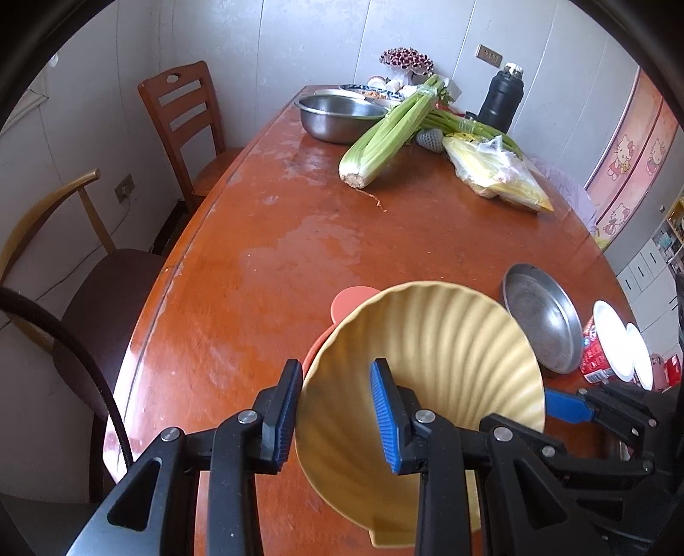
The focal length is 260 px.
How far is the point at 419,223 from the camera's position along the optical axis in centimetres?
29.1

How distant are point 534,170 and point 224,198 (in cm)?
89.5

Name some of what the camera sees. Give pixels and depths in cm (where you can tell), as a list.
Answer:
- yellow bowl (432, 364): 13.7 cm
- pink plate (354, 299)

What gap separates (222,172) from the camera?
0.863 meters

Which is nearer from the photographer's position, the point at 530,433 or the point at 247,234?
the point at 530,433

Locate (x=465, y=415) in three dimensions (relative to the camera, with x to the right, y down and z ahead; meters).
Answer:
(0.074, 0.068, 0.130)

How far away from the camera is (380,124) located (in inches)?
12.57

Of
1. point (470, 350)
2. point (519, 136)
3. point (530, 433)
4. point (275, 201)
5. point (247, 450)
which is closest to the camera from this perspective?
point (247, 450)

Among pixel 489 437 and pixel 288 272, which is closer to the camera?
pixel 489 437

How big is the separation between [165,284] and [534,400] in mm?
299

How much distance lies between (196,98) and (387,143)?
92.1 cm

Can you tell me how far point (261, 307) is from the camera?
0.202 m

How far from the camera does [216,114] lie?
82.1 centimetres

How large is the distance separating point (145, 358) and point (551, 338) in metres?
0.394

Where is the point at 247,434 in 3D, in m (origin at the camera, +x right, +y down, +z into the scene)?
(-0.028, 0.042, 0.070)

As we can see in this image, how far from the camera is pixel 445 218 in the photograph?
30.9 centimetres

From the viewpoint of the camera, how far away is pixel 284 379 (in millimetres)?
101

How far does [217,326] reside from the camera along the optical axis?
186mm
